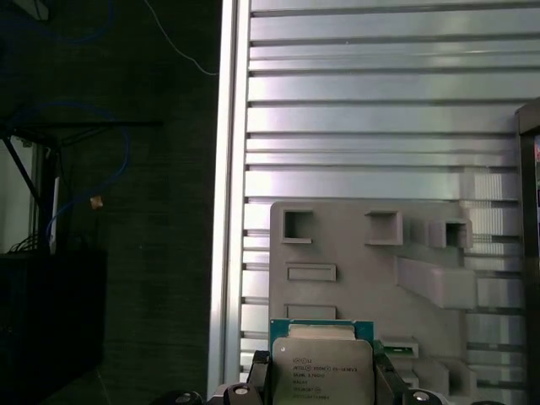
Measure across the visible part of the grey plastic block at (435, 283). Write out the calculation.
True size: about 2.7 cm
Edge pixels: (432, 302), (438, 267)
Size in pixels = sqrt((438 - 432)^2 + (302 - 267)^2) = 36 px
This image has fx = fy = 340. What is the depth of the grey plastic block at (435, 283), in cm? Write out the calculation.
Depth = focal length * true size / size in pixels = 340 * 2.7 / 36 = 25.5 cm
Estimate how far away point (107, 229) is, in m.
1.299
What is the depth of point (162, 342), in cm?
123.6
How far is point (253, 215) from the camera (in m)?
0.404
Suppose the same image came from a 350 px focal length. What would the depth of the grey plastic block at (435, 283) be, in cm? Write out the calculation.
Depth = focal length * true size / size in pixels = 350 * 2.7 / 36 = 26.3 cm
